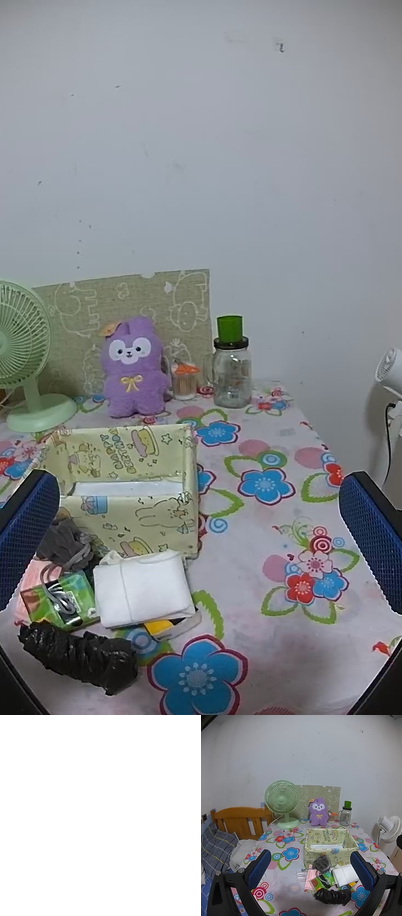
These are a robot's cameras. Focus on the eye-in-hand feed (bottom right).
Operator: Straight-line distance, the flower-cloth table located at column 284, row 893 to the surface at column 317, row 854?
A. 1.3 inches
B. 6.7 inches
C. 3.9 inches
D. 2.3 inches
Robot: B. 6.7 inches
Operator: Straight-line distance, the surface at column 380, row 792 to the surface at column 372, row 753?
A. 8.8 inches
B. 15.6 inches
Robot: B. 15.6 inches
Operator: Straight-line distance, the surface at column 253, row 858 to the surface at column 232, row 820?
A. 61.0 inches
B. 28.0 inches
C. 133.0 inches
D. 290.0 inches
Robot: B. 28.0 inches
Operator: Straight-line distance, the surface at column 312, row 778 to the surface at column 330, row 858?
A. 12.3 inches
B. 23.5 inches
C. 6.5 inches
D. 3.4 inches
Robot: B. 23.5 inches
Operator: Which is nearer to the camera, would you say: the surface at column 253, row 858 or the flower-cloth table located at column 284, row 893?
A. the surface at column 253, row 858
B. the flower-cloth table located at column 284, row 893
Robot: B. the flower-cloth table located at column 284, row 893
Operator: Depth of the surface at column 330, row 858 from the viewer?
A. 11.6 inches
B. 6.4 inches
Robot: A. 11.6 inches
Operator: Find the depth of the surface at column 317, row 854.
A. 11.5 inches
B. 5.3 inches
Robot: A. 11.5 inches
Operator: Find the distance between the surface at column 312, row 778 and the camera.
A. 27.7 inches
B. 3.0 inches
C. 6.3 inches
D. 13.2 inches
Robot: A. 27.7 inches
